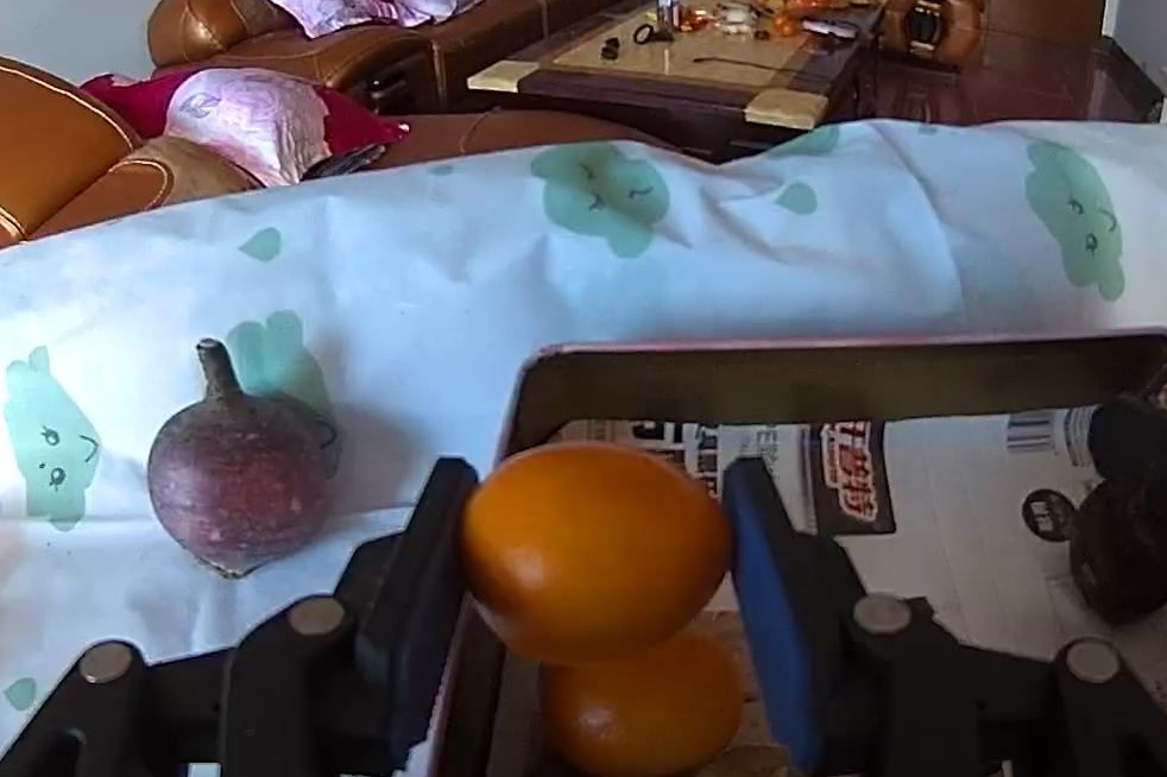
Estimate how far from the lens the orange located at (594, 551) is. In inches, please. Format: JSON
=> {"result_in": 3.6}
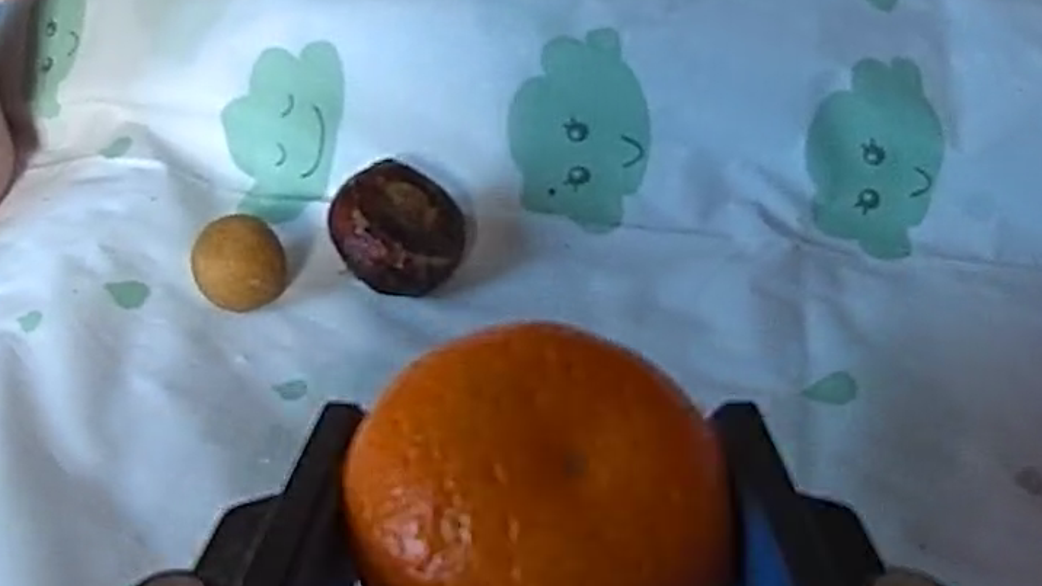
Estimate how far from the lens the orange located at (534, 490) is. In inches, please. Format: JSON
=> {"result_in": 3.4}
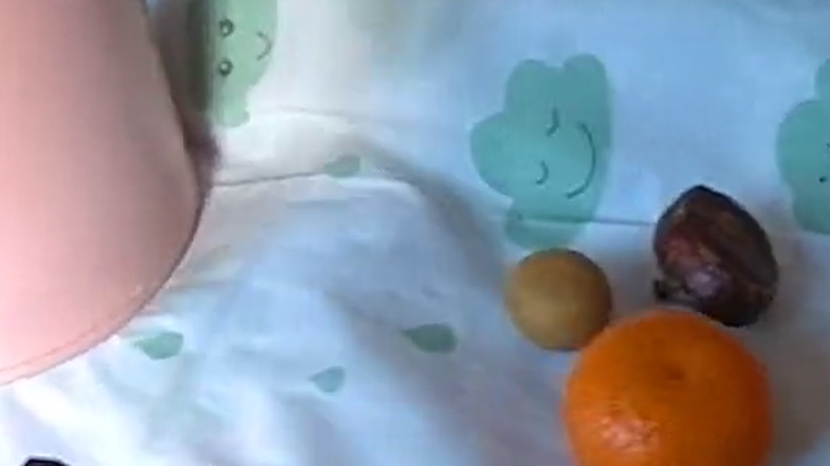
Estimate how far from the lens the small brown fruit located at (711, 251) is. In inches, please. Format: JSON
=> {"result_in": 8.8}
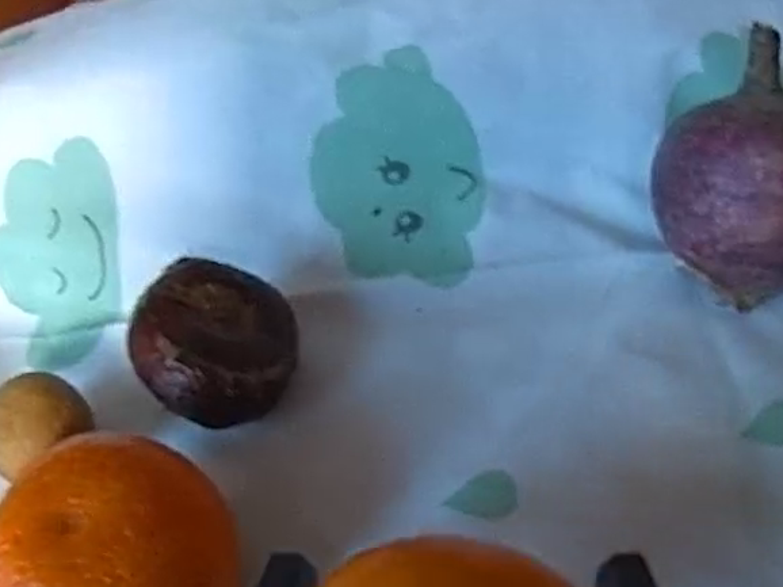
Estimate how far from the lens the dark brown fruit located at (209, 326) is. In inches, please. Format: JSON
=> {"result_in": 6.7}
